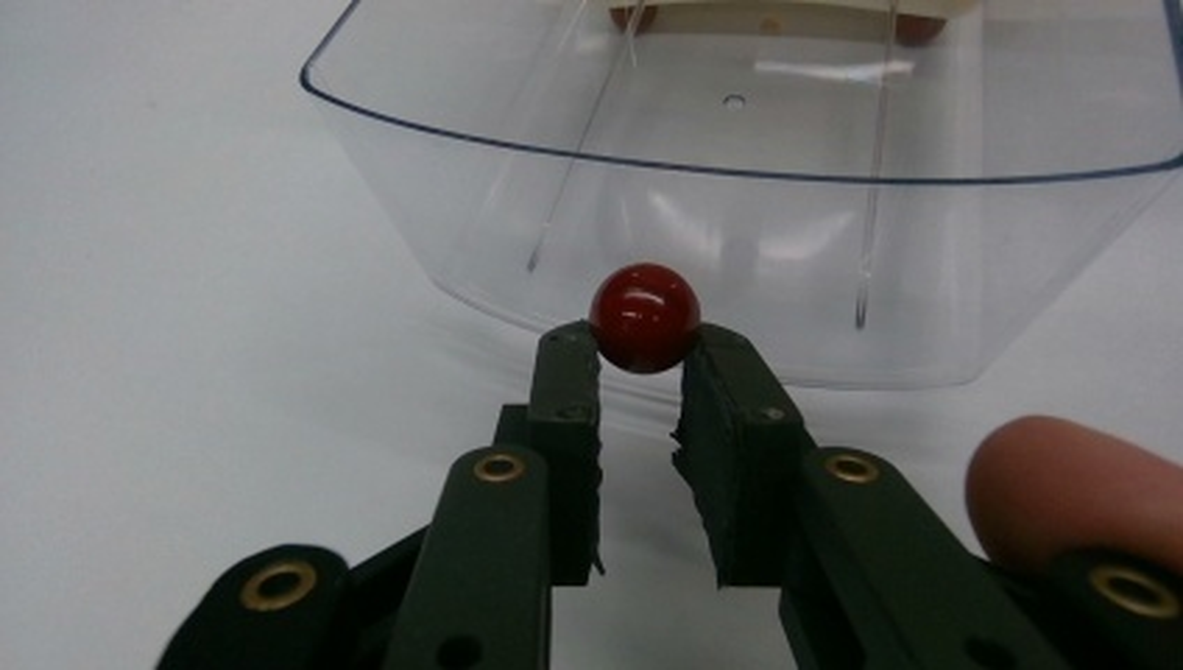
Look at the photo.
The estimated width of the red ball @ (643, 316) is 1.7 centimetres.
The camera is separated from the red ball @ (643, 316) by 9.2 centimetres.
